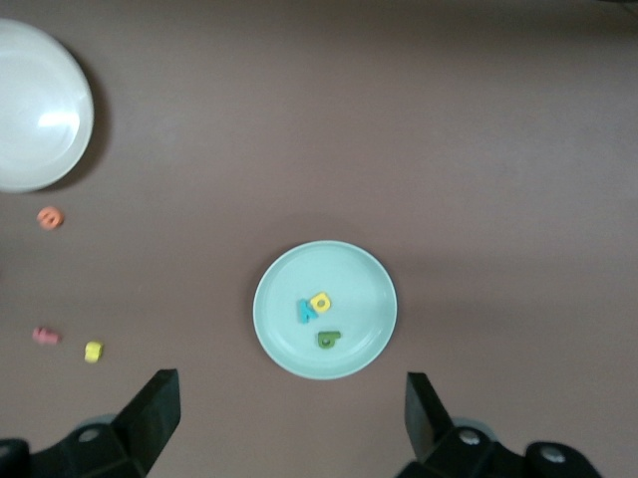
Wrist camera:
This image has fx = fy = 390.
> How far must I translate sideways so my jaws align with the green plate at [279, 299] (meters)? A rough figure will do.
0.04 left
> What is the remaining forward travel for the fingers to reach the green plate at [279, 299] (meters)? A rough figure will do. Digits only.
0.37
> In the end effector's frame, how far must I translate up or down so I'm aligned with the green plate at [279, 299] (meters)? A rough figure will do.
0.07 down
